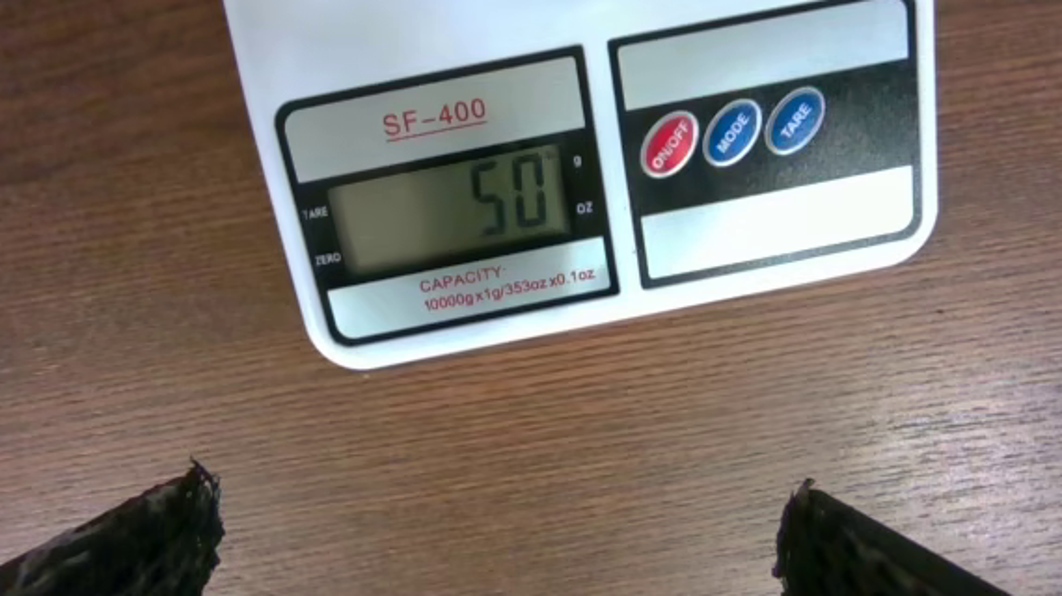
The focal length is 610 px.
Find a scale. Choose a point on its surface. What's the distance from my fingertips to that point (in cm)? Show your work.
Where the fingertips would meet: at (504, 516), depth ≈ 9.5 cm
Scale: at (580, 146), depth ≈ 13.5 cm
Ahead = object depth − fingertip depth = 13.5 − 9.5 = 4.0 cm
Right of the fingertips ≈ 1.7 cm
Down from the fingertips ≈ -6.9 cm
Total distance = √(ahead² + right² + down²) = √(4.0² + 1.7² + (-6.9)²) = 8.2 cm
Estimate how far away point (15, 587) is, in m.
0.060
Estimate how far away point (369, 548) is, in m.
0.164
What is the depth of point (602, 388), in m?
0.161
